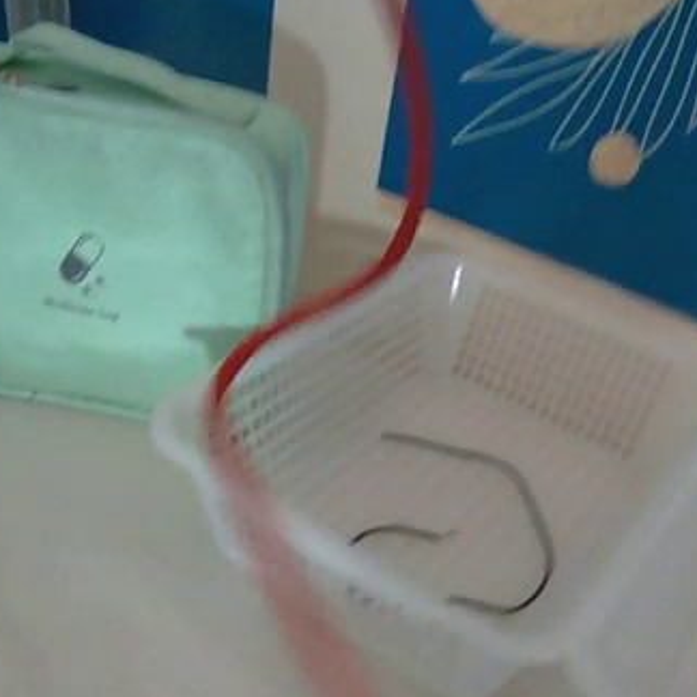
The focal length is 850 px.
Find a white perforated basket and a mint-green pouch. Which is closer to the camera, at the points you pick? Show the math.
White perforated basket: at (575, 405), depth ~ 66.9 cm
Mint-green pouch: at (95, 207), depth ~ 51.9 cm
Compare the depths: 51.9 < 66.9
Closer to the camera: mint-green pouch
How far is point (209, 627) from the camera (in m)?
0.49
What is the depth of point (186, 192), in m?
0.50
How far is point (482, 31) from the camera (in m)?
0.60
